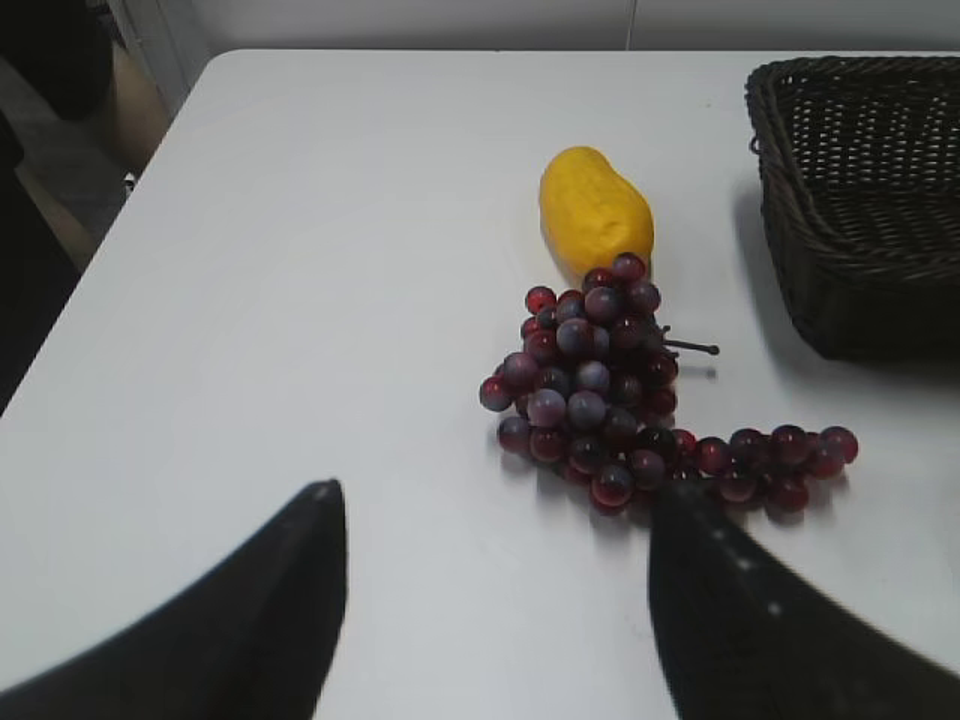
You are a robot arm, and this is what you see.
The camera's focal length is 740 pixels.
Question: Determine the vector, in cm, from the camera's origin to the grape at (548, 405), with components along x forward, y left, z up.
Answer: (32.7, -3.0, -3.1)

